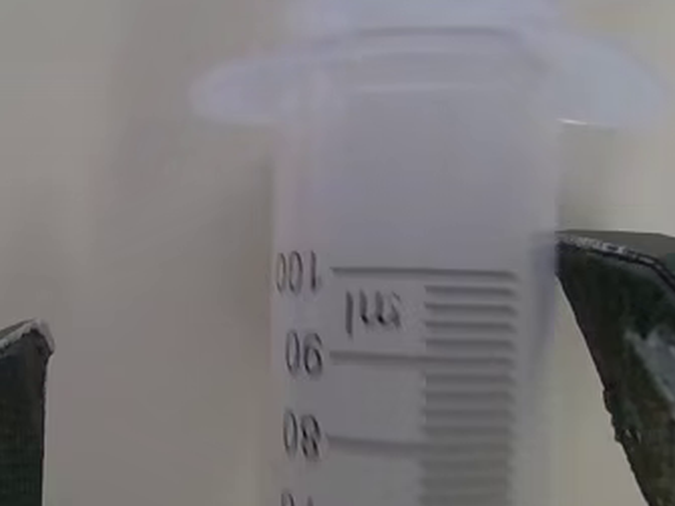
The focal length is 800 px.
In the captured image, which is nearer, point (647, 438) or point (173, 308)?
point (647, 438)

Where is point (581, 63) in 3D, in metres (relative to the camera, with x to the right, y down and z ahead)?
(0.031, -0.024, 0.107)

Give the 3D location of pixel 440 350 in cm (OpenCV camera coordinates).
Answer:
(1.1, 1.1, 9.2)

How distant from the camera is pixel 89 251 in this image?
0.117 metres

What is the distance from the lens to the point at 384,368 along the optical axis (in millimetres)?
91

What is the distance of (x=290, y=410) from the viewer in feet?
0.306

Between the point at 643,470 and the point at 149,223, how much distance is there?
73mm

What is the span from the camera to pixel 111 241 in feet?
0.383

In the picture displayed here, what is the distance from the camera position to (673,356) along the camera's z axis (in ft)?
0.255

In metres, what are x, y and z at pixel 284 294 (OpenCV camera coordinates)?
(-0.006, 0.005, 0.094)

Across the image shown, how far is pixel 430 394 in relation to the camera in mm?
92

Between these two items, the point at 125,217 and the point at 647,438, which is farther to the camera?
the point at 125,217

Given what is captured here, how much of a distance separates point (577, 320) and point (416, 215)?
26 mm

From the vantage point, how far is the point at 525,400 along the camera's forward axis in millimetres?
94

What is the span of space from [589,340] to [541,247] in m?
0.012

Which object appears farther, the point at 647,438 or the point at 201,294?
the point at 201,294

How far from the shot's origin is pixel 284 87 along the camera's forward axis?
0.379 feet

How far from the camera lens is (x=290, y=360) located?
9.3 centimetres
